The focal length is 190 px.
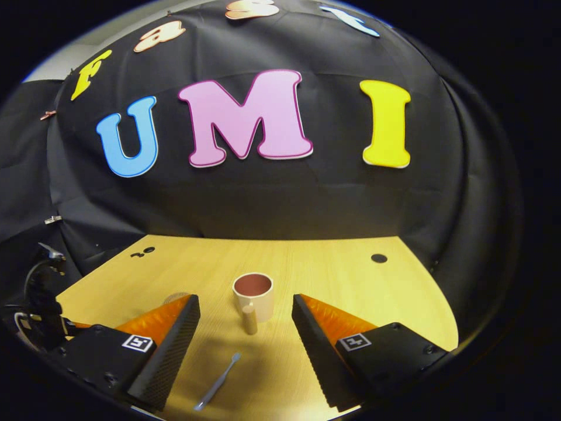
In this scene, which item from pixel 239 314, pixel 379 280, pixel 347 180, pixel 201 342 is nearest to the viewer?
pixel 201 342

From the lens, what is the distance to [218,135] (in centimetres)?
46.3

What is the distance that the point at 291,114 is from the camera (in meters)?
0.44

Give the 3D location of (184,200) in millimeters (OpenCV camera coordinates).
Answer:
(-327, -40, 581)

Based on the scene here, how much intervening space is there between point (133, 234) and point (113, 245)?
162 millimetres

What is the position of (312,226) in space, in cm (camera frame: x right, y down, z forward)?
(10.9, 5.9, 61.2)

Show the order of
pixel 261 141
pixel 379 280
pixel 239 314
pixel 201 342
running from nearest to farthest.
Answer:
pixel 201 342
pixel 239 314
pixel 379 280
pixel 261 141

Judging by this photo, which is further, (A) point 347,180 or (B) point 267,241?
(B) point 267,241

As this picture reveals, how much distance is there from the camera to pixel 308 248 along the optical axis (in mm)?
594

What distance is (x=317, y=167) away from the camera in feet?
1.67

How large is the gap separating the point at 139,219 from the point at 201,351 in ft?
2.24

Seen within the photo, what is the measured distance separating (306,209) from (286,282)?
25.8 centimetres

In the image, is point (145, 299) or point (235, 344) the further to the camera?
point (145, 299)

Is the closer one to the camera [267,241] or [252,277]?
[252,277]

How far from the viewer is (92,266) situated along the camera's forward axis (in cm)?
54.9

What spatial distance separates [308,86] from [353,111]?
14.1cm

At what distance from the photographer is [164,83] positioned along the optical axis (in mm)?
364

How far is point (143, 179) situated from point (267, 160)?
17.63 inches

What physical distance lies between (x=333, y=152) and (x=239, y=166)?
0.27 metres

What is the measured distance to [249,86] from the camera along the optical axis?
398mm

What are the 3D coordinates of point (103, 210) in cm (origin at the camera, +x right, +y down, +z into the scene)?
(-82.4, -0.7, 58.5)

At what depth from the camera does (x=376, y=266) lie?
1.496ft

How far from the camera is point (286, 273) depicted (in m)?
0.48
